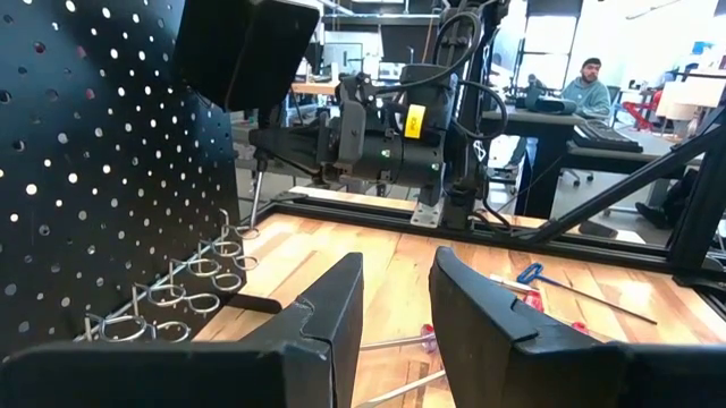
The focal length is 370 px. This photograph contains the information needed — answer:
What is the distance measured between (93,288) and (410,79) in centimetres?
33.0

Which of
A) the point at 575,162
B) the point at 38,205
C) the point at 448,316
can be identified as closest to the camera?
the point at 448,316

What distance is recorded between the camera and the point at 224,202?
392 mm

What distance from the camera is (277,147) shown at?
36.5 cm

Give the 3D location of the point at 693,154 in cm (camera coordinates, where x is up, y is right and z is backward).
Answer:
(7.7, 47.7, -53.0)

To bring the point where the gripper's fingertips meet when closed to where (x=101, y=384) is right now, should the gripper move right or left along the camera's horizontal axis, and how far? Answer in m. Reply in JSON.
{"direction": "left", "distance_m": 0.036}

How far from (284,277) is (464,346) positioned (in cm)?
48.3

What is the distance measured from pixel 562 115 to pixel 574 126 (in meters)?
0.063

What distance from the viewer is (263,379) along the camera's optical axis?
0.116 feet

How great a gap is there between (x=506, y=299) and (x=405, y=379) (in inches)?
12.97

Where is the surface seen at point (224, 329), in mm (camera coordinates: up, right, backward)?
(-141, -164, -424)

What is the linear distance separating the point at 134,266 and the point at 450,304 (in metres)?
0.278

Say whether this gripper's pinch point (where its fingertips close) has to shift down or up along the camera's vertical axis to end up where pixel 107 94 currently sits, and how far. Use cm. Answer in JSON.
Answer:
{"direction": "up", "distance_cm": 9.7}

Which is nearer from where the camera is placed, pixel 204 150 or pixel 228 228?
pixel 204 150

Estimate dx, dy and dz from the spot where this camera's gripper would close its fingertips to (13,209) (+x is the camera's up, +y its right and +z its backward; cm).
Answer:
(1.8, -20.4, -9.1)

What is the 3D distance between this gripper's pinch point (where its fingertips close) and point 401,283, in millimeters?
435

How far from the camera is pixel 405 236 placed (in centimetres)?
68.7

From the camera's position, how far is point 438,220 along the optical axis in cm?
70.3

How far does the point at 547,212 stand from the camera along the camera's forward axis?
3.806 ft

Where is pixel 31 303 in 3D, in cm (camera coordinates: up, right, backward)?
(-5.5, -19.3, -21.0)

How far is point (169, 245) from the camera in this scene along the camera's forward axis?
31.7 cm

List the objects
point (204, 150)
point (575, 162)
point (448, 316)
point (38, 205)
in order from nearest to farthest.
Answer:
1. point (448, 316)
2. point (38, 205)
3. point (204, 150)
4. point (575, 162)

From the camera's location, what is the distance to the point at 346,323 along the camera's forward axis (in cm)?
7.2

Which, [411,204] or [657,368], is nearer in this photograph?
[657,368]

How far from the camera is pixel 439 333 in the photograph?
95 millimetres

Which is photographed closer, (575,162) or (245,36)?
(245,36)

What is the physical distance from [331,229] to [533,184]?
0.747 meters
